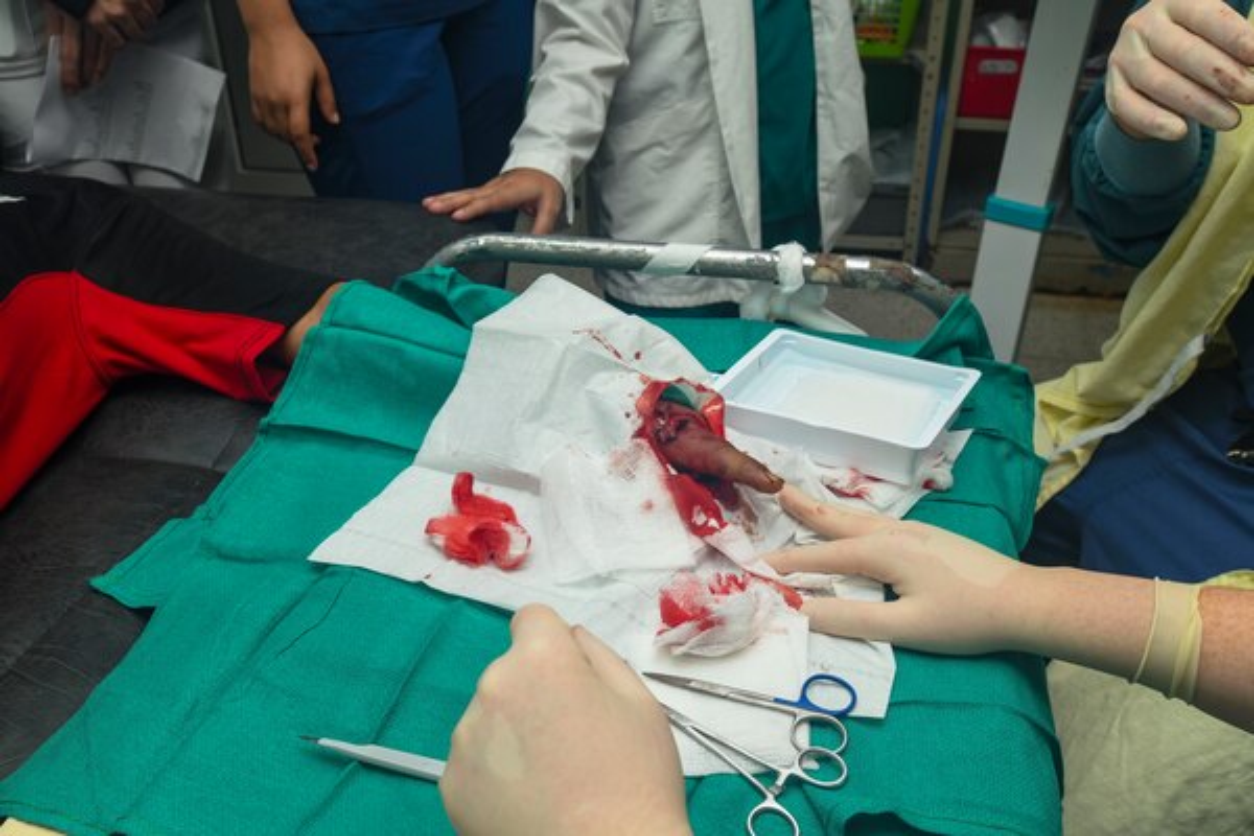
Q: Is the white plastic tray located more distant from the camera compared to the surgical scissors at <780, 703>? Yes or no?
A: yes
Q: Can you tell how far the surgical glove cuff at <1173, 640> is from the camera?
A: The range from the camera to the surgical glove cuff at <1173, 640> is 95.7cm.
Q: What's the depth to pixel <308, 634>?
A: Along the camera's viewing axis, pixel <308, 634> is 99.5cm out.
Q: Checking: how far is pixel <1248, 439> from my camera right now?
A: Seen from the camera, pixel <1248, 439> lies at a depth of 124.2cm.
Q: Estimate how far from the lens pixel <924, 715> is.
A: Along the camera's viewing axis, pixel <924, 715> is 93.5cm out.
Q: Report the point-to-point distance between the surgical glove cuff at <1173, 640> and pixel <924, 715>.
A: distance from the surgical glove cuff at <1173, 640> to pixel <924, 715> is roughly 17.1cm
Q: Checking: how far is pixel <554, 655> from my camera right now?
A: The estimated depth of pixel <554, 655> from the camera is 87.5cm.
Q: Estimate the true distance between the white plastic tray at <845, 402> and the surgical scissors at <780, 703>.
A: The vector from the white plastic tray at <845, 402> to the surgical scissors at <780, 703> has a length of 34.4cm.
